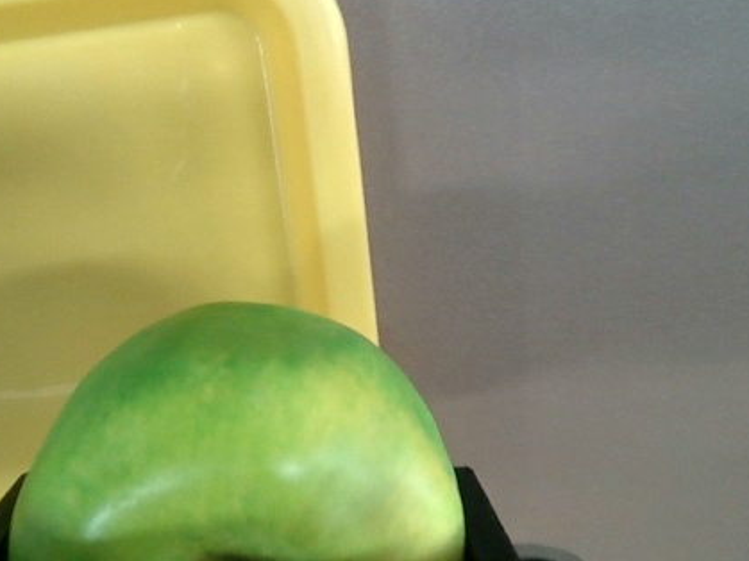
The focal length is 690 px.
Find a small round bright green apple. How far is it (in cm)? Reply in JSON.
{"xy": [236, 511], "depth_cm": 10.4}
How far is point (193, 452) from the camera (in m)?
0.106
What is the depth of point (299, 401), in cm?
11.1
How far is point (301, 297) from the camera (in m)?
0.233
